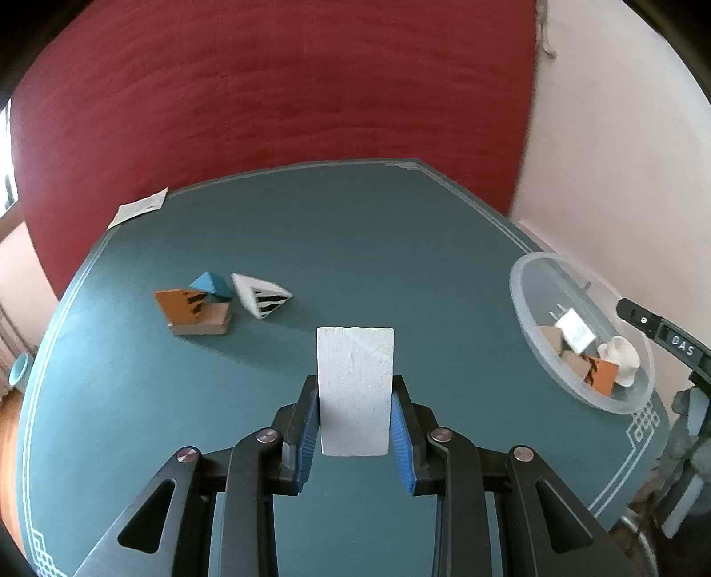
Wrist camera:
Input: depth of the orange-and-tan block at (191,313)
Output: approximately 21.2 centimeters
Input: Which is nearer in depth, the green table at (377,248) or the striped white wedge at (262,297)?
Output: the striped white wedge
Input: Verify: width of the striped white wedge at (262,297) > 2.2 centimeters?
Output: yes
Input: the blue wedge at (211,284) or the white rectangular block at (355,390) nearer to camera
Output: the white rectangular block
